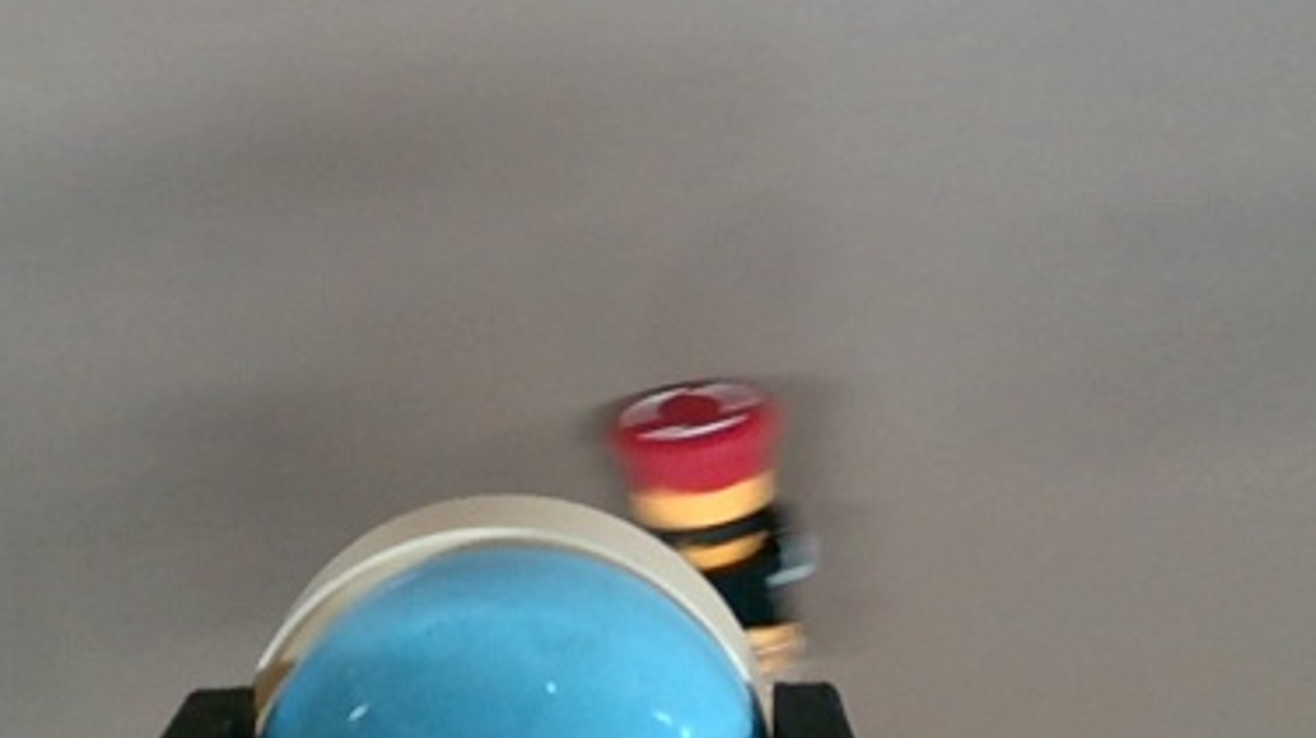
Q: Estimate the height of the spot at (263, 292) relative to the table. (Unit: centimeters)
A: 0.0 cm
